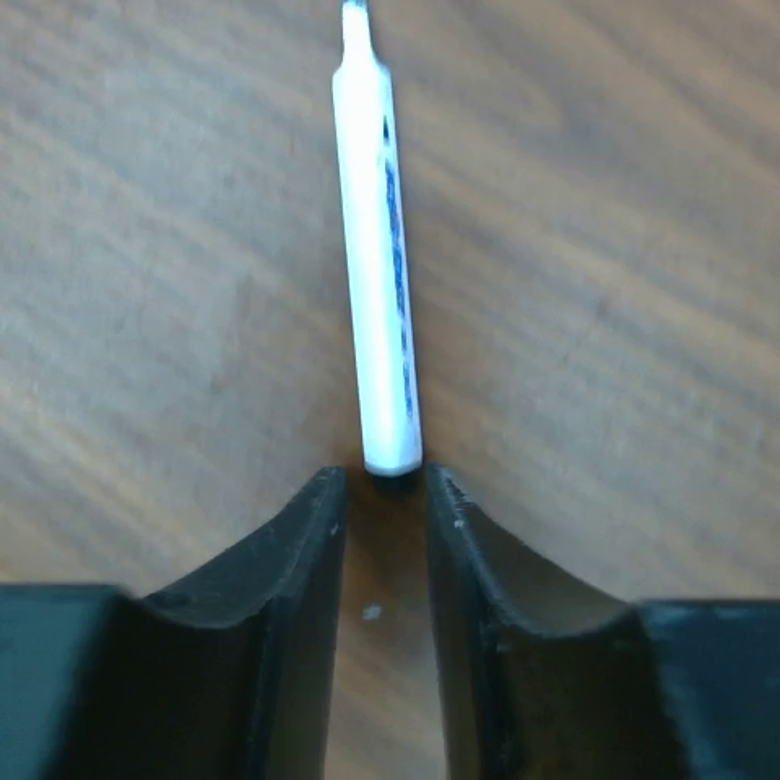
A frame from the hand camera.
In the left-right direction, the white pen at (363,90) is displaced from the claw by 0.004 metres to the left.
